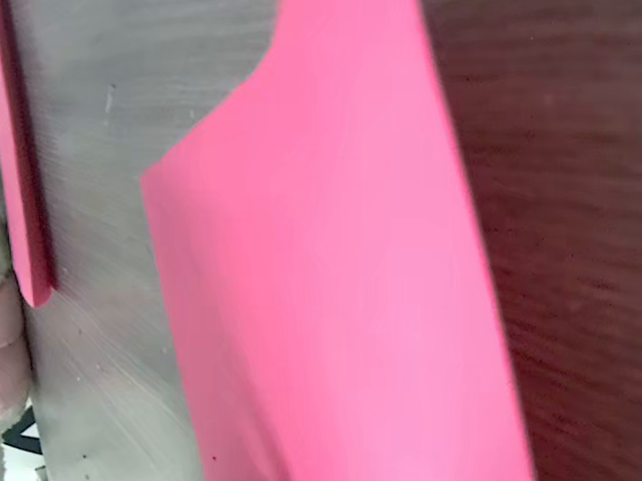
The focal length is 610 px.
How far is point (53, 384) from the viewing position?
0.535m

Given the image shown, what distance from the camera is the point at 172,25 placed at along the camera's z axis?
0.616 feet

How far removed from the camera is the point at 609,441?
0.075m

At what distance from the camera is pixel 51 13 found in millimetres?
319

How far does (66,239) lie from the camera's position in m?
0.382

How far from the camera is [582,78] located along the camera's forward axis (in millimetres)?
72

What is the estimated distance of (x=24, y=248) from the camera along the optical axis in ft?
1.420

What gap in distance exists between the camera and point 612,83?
68 millimetres
